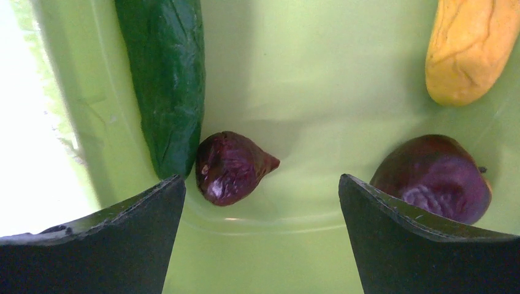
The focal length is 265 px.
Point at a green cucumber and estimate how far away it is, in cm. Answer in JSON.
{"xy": [168, 74], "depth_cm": 14.3}
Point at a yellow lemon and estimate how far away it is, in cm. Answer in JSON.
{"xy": [469, 45], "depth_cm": 16.4}
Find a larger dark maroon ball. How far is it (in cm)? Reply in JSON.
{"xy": [435, 177], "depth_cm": 17.7}
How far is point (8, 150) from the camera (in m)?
0.185
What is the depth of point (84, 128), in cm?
11.4
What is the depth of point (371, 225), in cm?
10.5
